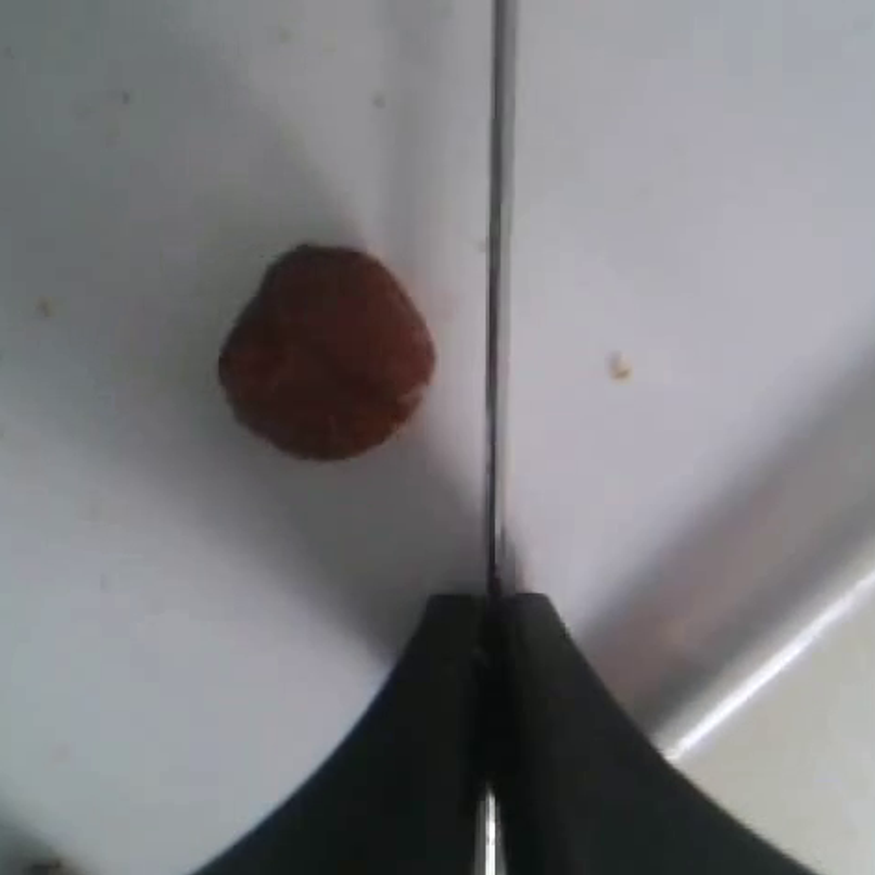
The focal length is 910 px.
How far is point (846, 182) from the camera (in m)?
0.109
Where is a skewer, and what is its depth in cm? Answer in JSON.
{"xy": [499, 278], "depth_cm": 11.2}
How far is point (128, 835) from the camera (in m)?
0.134
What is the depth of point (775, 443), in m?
0.118
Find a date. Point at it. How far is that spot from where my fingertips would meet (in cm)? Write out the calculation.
Where the fingertips would meet: pixel (495, 668), depth ≈ 12.0 cm
Date: pixel (329, 355), depth ≈ 10.2 cm
Ahead = object depth − fingertip depth = 10.2 − 12.0 = -1.8 cm
Right of the fingertips ≈ -1.9 cm
Down from the fingertips ≈ -4.0 cm
Straight-line distance = √(ahead² + right² + down²) = √((-1.8)² + (-1.9)² + (-4.0)²) = 4.8 cm
